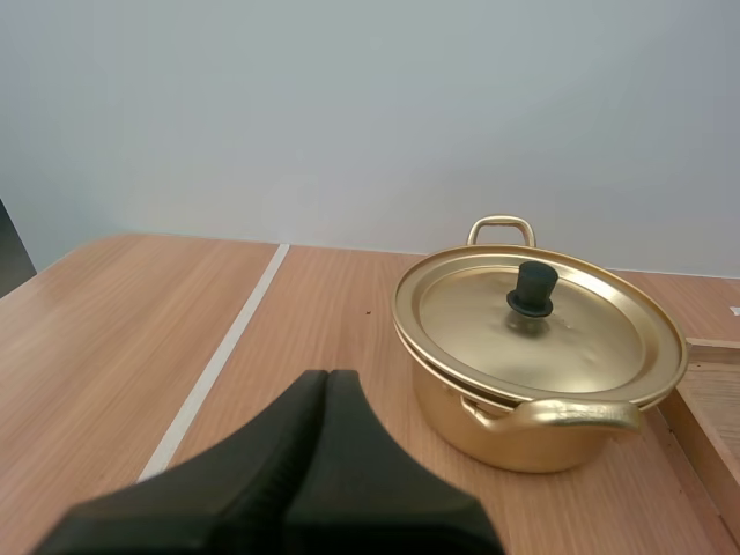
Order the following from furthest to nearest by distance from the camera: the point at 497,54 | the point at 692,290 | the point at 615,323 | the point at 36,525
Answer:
the point at 692,290
the point at 497,54
the point at 615,323
the point at 36,525

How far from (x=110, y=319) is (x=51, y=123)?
0.784 ft

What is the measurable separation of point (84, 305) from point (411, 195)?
0.320 meters

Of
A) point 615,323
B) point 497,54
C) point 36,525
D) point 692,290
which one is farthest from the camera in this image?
point 692,290

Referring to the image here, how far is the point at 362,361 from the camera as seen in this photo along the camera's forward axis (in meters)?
0.343

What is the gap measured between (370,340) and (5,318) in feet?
1.000

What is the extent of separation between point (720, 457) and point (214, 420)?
299 mm

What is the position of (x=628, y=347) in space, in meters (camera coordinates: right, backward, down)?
(0.143, -0.254, 0.041)

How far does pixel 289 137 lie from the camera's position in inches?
17.43

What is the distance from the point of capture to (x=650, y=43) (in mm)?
367

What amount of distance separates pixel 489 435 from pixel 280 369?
162 mm

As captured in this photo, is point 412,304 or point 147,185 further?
point 147,185

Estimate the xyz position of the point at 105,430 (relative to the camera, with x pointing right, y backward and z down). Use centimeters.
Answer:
(-17.0, -27.7, 9.6)

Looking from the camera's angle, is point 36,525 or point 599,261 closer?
point 36,525

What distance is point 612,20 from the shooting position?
361mm

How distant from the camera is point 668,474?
0.867 ft

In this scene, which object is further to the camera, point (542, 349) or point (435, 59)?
point (435, 59)

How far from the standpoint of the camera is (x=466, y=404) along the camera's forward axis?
23.3 centimetres

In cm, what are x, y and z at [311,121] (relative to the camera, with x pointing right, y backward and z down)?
(-6.4, -43.3, -14.9)

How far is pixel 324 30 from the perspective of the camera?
388 mm

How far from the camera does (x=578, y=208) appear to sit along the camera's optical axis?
17.83 inches

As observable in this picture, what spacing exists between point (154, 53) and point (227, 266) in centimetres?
20.9

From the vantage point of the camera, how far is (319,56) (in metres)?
0.400
